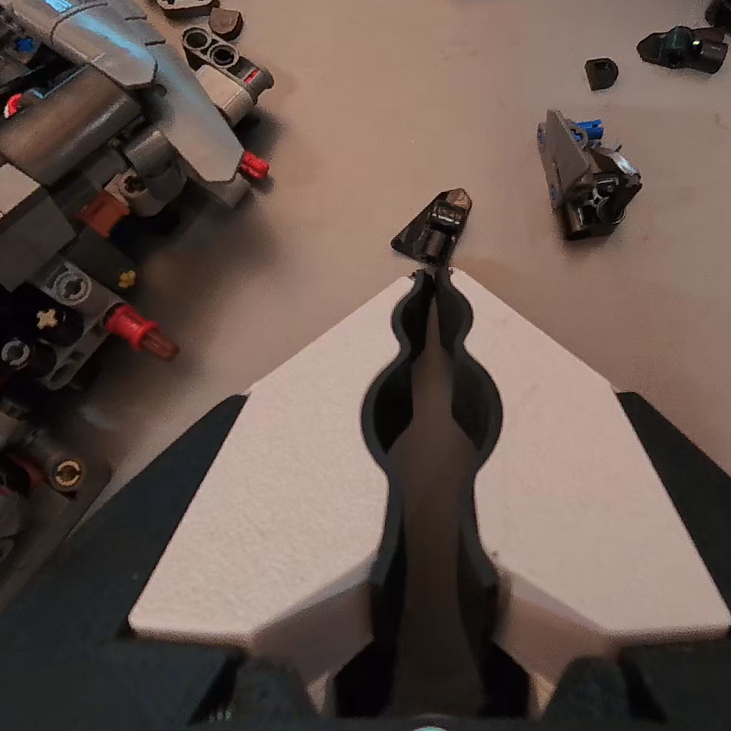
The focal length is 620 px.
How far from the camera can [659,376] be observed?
0.475 ft

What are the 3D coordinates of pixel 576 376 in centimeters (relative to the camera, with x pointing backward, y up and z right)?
(-9.6, -0.1, 3.4)

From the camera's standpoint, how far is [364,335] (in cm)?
10.9

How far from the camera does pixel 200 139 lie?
0.13m

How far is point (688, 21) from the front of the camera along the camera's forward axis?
6.31 inches

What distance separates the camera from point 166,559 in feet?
0.24

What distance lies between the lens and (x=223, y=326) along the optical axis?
0.511 ft

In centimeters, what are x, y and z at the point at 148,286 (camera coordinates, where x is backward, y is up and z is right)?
(-15.9, 2.0, -5.2)

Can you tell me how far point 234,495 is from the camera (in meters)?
0.08

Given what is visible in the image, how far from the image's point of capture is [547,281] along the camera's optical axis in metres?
0.15

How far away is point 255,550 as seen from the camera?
0.07 m
